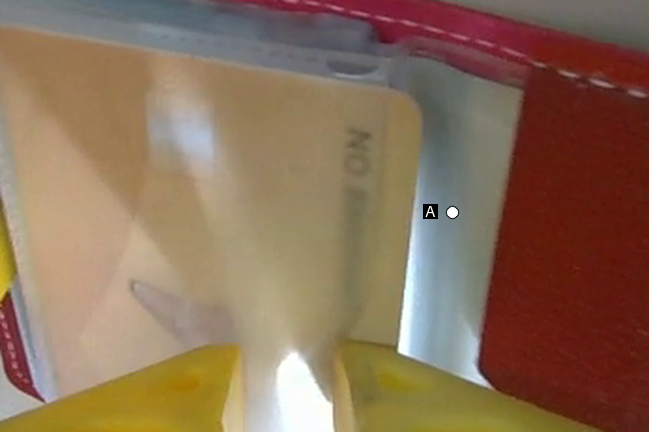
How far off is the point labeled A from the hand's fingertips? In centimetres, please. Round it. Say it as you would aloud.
three centimetres

